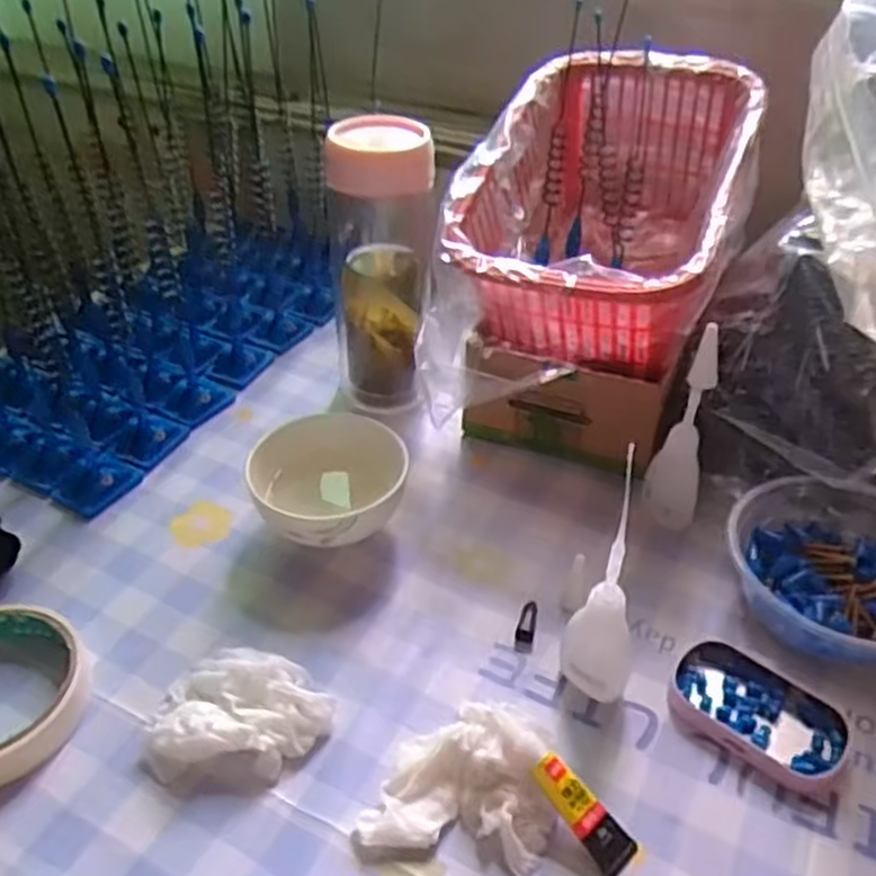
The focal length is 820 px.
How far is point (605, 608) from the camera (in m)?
0.34
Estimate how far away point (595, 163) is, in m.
0.46
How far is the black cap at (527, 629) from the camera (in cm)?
42.1
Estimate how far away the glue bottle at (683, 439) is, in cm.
44.9
